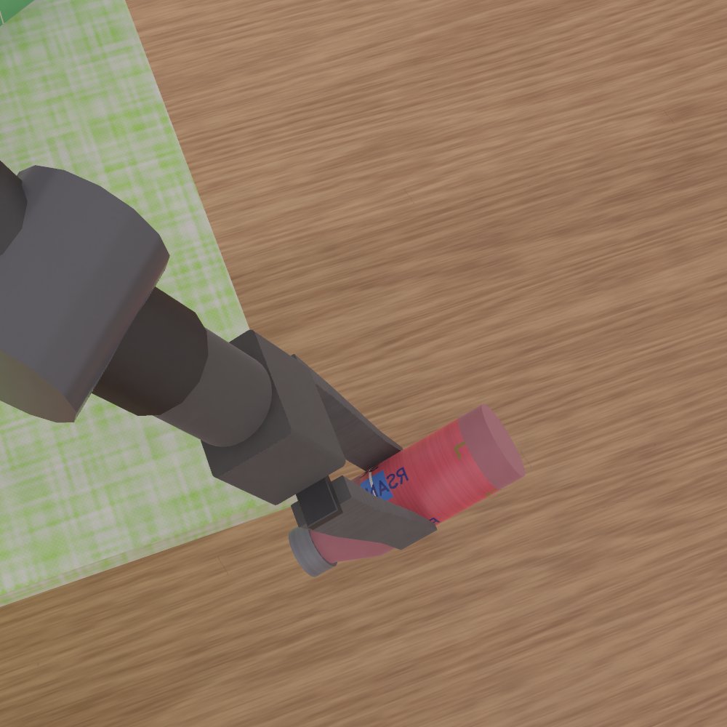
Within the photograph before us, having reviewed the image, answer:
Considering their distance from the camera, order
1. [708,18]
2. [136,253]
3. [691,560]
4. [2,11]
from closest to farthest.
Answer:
[136,253]
[2,11]
[691,560]
[708,18]

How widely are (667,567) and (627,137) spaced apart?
0.598 m

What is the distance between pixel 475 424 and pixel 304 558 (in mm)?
123

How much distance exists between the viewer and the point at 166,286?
0.877 metres

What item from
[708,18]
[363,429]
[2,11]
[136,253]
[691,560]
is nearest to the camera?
[136,253]

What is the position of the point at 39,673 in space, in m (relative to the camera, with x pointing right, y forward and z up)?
(-0.361, 1.466, -0.346)

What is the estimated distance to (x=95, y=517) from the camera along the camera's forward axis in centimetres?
81.2

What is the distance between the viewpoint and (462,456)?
27.47 inches

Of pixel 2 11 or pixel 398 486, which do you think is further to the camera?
pixel 2 11

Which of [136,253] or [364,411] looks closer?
[136,253]

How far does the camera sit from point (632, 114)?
1.808 metres

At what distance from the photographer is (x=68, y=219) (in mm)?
448

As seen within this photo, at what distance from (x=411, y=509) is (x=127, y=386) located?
252mm

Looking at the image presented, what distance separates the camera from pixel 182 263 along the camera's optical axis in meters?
0.884

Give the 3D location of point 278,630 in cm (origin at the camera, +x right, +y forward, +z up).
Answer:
(-9.7, 150.1, -30.5)

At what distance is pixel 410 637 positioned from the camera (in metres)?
1.508

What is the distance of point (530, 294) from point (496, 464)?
1.015 metres

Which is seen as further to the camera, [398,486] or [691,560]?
[691,560]

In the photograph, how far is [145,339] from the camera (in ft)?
1.588

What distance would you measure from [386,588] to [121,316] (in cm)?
110.8

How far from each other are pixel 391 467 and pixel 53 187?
31.2cm

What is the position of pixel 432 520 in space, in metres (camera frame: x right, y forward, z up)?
(0.038, 0.713, -0.085)

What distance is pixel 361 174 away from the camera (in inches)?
68.61
